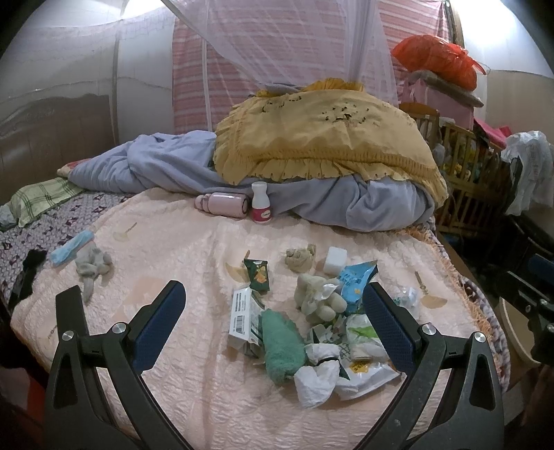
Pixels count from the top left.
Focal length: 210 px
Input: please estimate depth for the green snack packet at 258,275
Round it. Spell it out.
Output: thirty-eight centimetres
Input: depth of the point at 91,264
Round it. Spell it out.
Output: thirty-five centimetres
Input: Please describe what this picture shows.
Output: The picture shows black gripper jaws in front of a bed on which assorted small items are scattered, with folded bedding piled at the far end.
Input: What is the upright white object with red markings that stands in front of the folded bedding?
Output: It is a bottle.
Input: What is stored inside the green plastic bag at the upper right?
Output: That bag is orange-red; its contents are not visible.
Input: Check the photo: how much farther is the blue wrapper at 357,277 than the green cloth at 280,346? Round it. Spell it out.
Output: eleven centimetres
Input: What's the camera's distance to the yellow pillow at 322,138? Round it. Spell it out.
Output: forty-eight centimetres
